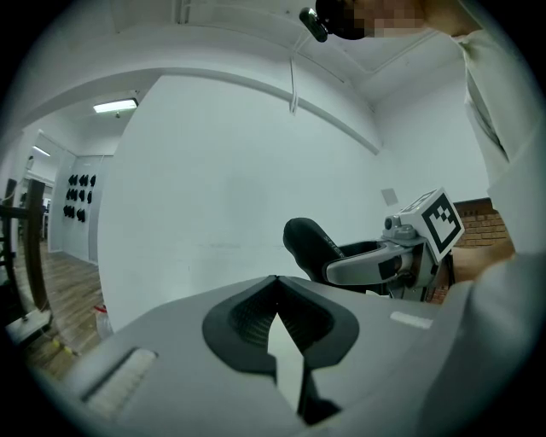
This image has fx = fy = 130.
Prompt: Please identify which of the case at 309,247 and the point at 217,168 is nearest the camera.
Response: The case at 309,247.

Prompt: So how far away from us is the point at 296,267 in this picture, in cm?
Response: 68.3 centimeters.

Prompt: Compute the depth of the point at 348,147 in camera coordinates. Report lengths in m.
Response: 0.987 meters.

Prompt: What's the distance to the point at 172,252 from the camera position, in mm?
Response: 469 millimeters.

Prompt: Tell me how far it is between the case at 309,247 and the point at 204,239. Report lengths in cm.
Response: 50.9 centimeters.

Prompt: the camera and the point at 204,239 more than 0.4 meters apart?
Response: Yes.

